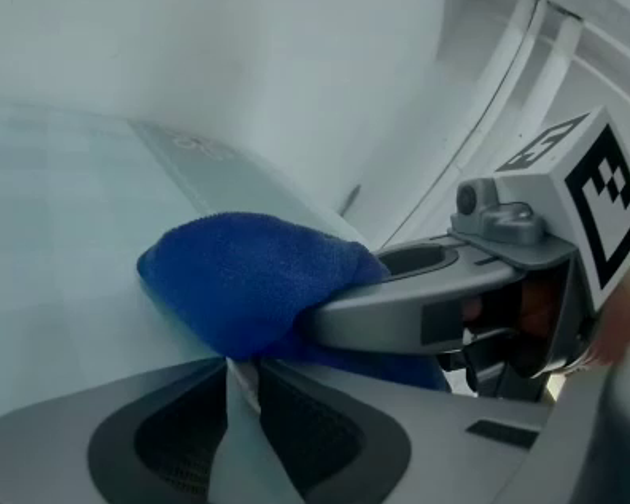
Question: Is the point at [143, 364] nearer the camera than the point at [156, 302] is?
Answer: yes

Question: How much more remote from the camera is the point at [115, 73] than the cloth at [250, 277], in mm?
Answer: 149 millimetres

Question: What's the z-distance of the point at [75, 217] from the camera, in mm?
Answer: 114 millimetres

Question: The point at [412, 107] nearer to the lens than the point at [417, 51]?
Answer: no

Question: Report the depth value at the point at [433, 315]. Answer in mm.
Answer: 97 millimetres

